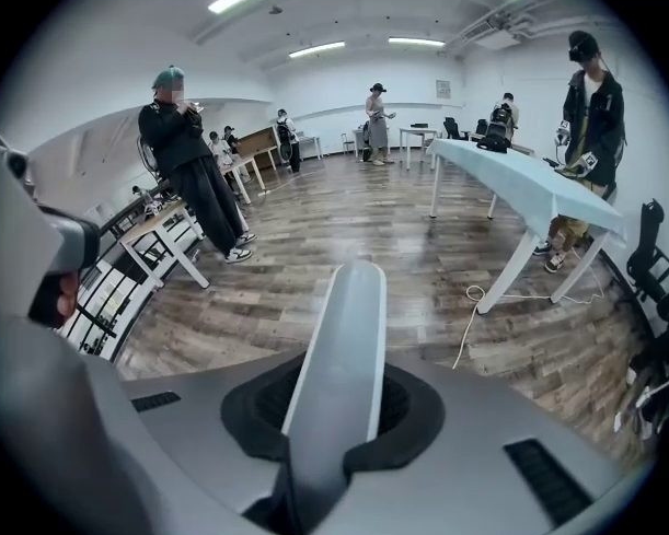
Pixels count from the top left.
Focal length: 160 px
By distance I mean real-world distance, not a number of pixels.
As the crow flies, pixel (324, 167) to pixel (424, 155) is 2.5 m.
In this photo, of pixel (424, 155) and pixel (289, 271), the one closer to the camera is pixel (289, 271).
The direct distance between pixel (226, 282) and pixel (449, 258) works out to 1.9 m.
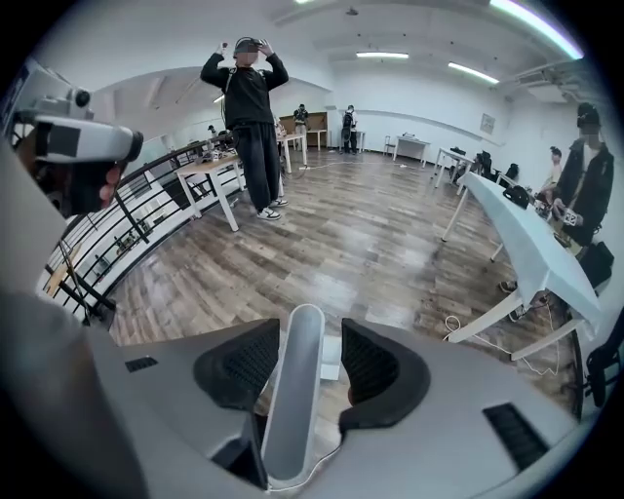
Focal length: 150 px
As the crow flies, pixel (378, 272) to pixel (434, 183) is 3.0 m.
In this photo, of pixel (246, 160) and pixel (432, 284), the one closer to the camera is pixel (432, 284).
The direct distance between pixel (386, 180) and pixel (233, 158) works out to 2.6 m.
